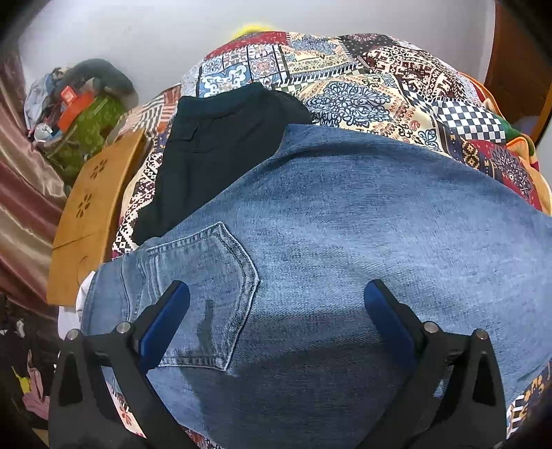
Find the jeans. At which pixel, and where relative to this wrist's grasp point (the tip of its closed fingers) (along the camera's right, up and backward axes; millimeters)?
[328,241], offset (31, 24, 6)

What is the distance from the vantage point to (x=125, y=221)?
0.859 ft

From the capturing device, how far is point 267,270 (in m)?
0.12

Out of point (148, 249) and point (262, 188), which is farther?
point (148, 249)

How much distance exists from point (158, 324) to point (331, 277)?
89mm

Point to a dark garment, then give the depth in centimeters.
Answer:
[214, 155], 25.0 centimeters

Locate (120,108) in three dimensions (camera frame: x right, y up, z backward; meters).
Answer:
(-1.093, 0.801, -1.017)

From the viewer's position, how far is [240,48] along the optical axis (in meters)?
0.41

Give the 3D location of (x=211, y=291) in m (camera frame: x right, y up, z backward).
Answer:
(-0.045, -0.047, -0.137)

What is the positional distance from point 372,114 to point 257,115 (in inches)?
6.03

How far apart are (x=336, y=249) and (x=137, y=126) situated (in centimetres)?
79.8

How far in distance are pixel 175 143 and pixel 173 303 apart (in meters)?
0.27

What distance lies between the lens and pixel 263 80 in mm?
399

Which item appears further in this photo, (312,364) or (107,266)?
(107,266)

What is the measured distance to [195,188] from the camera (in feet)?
0.75

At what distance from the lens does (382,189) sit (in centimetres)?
13.8

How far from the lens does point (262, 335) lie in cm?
10.6

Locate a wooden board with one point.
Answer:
[93,213]

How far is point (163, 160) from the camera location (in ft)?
0.88

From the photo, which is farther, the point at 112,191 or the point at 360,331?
the point at 112,191
